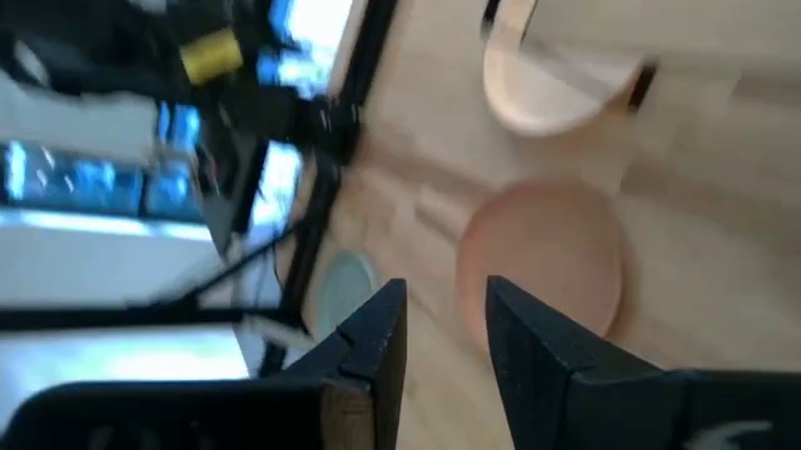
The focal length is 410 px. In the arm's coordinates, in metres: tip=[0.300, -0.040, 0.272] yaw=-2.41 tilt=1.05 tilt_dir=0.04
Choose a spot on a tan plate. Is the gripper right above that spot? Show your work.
Tan plate: pixel (538, 255)
Going straight down, the gripper lands at: (758, 307)
Error right in the image ~ -0.167 m
Error up in the image ~ 0.055 m
Image right, in the arm's axes = (cos(yaw), sin(yaw)) = (cos(-2.41), sin(-2.41)) = (-0.744, -0.668)
Image up, in the arm's axes = (-sin(yaw), cos(yaw)) = (0.668, -0.744)
Move = error right * image right + error up * image up = -0.167 * (-0.744, -0.668) + 0.055 * (0.668, -0.744) = (0.161, 0.071) m
Goal = tip + move = (0.300, -0.040) + (0.161, 0.071) = (0.461, 0.031) m
Length of the move = sqrt(0.161**2 + 0.071**2) = 0.176 m
Lined up (within 0.02 m)? 0.176 >= 0.02, so no
